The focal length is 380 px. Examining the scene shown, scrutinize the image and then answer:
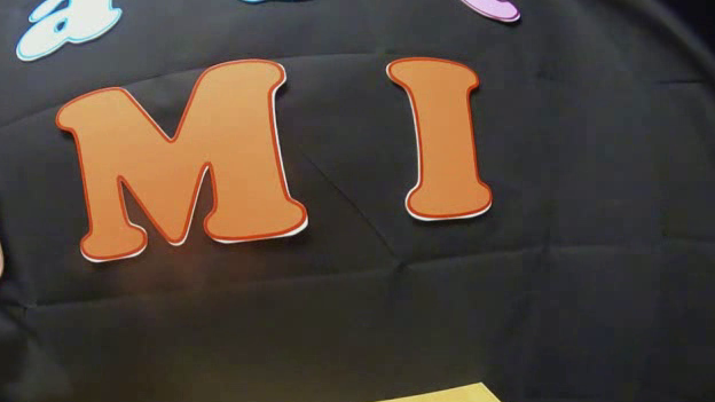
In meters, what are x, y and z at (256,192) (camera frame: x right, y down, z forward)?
(-0.147, -0.015, 0.525)

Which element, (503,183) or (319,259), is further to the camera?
(503,183)

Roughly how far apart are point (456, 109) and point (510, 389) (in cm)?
64.3

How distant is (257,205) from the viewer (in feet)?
1.73

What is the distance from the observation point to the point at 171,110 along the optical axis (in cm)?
49.9

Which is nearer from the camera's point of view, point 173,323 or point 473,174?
point 173,323

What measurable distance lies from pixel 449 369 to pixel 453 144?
45.8 cm

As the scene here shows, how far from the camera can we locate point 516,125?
2.067 feet

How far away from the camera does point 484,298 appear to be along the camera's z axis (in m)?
0.63

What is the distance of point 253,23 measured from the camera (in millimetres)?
536

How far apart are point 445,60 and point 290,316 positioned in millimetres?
571

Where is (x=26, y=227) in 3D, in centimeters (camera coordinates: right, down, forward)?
(-55.4, 1.1, 44.2)

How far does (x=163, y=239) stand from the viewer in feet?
1.64

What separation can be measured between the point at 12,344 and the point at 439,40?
1052 mm

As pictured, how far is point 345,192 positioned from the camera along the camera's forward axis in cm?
55.8

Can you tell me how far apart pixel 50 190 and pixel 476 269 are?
0.74 metres

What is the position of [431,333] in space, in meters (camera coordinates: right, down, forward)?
(0.142, 0.254, 0.607)

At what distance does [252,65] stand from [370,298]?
1.497 ft

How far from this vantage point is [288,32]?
546 mm

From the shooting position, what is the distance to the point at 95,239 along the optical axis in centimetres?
47.0

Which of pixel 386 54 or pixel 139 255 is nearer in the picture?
pixel 139 255
